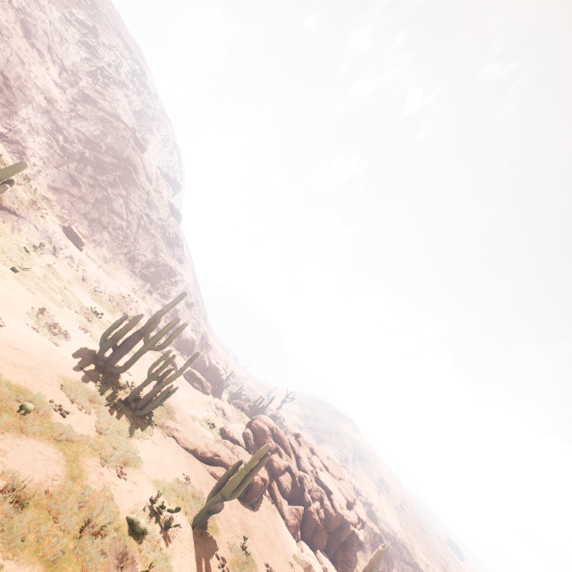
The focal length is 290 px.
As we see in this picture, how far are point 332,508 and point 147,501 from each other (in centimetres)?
1579

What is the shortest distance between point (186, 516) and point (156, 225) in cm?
4867

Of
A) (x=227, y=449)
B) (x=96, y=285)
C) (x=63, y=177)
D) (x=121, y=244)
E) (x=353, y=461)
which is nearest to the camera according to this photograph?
(x=227, y=449)

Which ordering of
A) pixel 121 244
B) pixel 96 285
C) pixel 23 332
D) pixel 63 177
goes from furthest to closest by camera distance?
pixel 121 244 → pixel 63 177 → pixel 96 285 → pixel 23 332

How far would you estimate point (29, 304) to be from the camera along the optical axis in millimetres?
13578

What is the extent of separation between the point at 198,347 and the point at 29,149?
36.8 meters

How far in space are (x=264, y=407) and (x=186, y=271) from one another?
3013 cm

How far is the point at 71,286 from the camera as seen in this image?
2177 centimetres

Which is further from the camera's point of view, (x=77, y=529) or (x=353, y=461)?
(x=353, y=461)

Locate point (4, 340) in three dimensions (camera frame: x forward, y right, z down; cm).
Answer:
(937, -924, 180)

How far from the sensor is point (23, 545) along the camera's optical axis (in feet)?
16.3

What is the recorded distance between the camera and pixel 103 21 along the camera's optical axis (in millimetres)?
62156

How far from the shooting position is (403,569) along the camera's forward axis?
4797 cm

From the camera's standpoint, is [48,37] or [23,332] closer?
[23,332]

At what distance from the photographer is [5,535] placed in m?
4.86

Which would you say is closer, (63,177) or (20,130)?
(20,130)

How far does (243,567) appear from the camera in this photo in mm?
10273

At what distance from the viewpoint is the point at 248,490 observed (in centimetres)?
1600

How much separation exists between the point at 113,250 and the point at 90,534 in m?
39.8

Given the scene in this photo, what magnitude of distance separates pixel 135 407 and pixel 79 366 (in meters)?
3.06

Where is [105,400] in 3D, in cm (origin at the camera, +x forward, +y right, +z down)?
(1187, -751, 477)

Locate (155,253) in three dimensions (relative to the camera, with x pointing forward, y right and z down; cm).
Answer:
(4678, -2142, -534)

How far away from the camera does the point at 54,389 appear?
962 cm
